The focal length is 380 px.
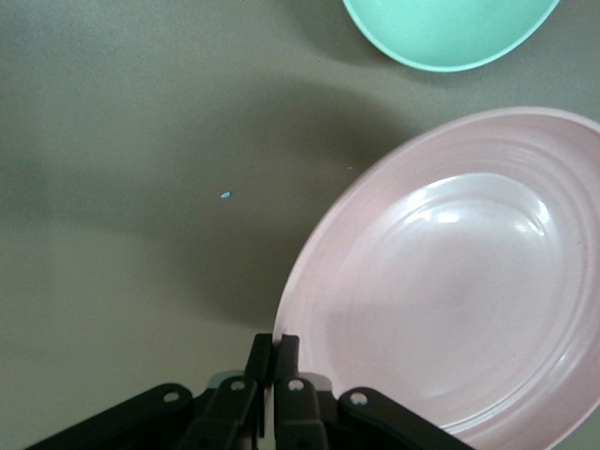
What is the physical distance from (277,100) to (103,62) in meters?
0.118

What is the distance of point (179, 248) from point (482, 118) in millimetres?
239

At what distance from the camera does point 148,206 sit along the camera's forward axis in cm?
28.8

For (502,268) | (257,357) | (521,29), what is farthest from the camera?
(521,29)

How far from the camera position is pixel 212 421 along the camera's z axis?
3.67 inches

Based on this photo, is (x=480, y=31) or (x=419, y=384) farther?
(x=480, y=31)

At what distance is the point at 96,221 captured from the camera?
289mm

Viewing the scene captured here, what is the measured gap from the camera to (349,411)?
10.5 cm

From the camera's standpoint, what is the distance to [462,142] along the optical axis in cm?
14.4

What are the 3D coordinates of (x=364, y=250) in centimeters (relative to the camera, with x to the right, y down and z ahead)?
(2.7, 1.1, 16.0)

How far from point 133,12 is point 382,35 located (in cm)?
15.8

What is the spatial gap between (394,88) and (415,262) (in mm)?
153

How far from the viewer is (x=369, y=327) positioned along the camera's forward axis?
0.175 m

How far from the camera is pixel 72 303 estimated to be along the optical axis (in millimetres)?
314

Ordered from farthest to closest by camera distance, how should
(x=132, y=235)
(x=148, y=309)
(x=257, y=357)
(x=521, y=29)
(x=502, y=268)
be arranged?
1. (x=148, y=309)
2. (x=132, y=235)
3. (x=521, y=29)
4. (x=502, y=268)
5. (x=257, y=357)

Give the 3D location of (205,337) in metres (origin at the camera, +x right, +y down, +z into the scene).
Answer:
(-0.084, 0.099, 0.334)

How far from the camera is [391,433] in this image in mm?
95

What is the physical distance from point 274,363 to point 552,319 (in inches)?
5.40

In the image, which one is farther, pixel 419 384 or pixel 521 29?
pixel 521 29

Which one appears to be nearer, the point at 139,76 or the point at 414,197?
the point at 414,197

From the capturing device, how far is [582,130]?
5.57 inches

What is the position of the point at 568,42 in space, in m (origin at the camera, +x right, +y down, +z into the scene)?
(0.188, -0.128, 0.265)

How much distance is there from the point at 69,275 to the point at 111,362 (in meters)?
0.091
